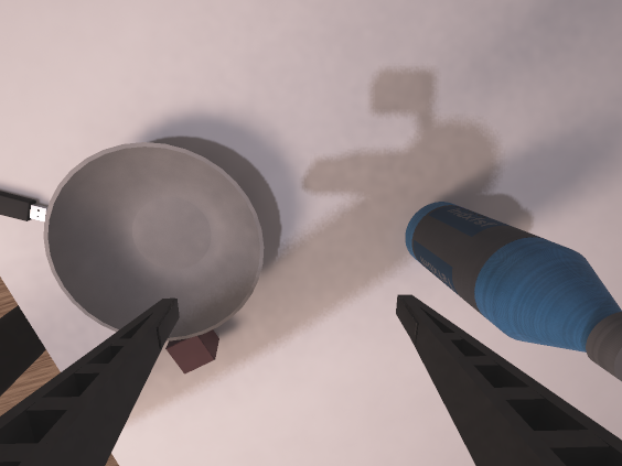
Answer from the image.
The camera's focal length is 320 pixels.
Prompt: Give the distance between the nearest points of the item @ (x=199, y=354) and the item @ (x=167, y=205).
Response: About 1 cm

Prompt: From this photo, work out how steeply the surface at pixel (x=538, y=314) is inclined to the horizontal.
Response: About 62 deg

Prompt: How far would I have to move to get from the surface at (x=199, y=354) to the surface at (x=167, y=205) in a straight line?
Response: About 14 cm

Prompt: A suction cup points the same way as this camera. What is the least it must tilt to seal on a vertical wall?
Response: About 70 deg

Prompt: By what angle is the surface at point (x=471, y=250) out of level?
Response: About 90 deg

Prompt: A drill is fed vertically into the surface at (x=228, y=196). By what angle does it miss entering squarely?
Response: About 52 deg

